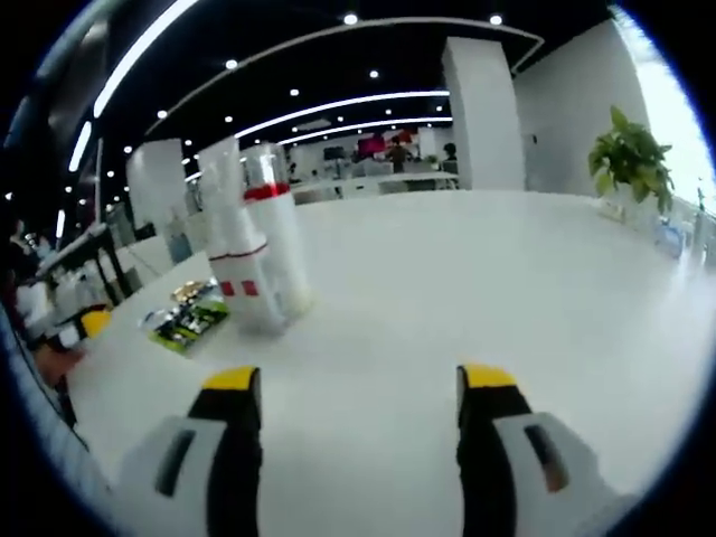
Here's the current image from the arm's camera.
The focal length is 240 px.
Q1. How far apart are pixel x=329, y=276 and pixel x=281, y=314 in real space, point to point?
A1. approx. 11.4 cm

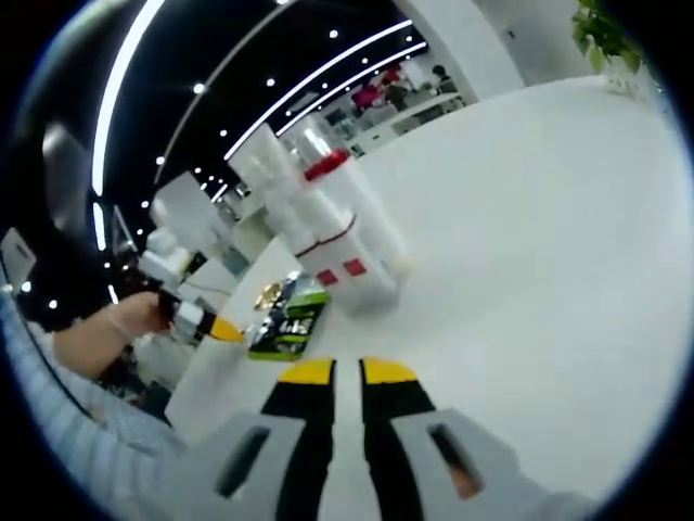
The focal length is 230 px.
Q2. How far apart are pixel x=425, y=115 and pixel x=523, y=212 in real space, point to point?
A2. approx. 298.5 cm

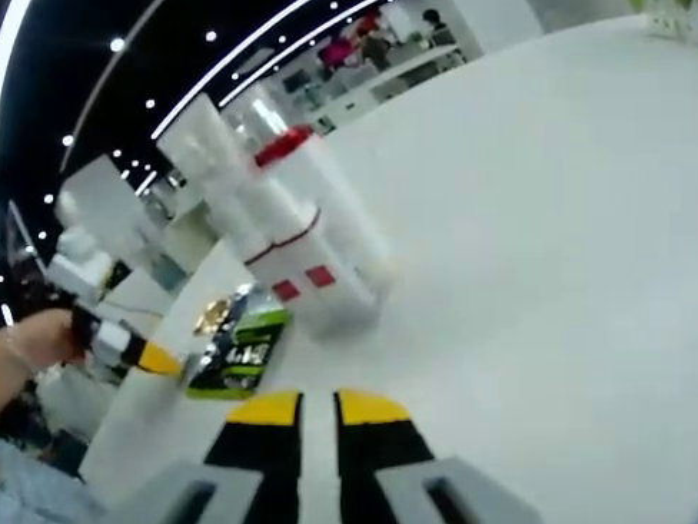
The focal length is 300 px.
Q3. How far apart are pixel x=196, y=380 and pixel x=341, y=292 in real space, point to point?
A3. approx. 19.4 cm

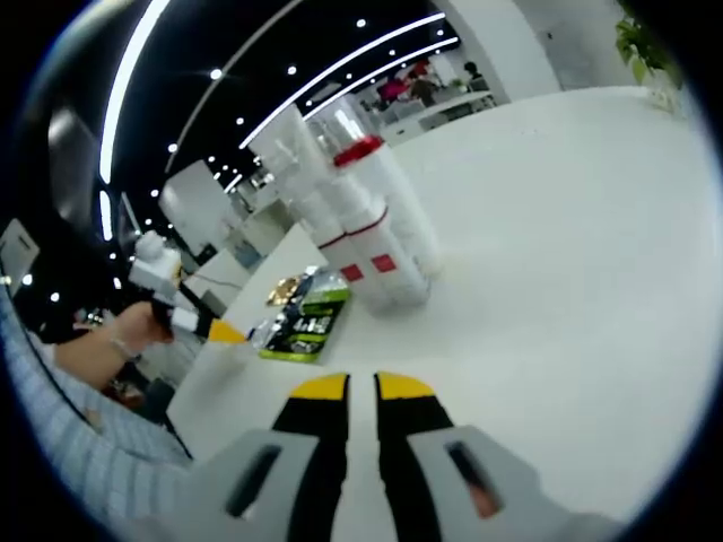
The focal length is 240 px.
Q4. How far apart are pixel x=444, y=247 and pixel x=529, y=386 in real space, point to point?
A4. approx. 16.2 cm

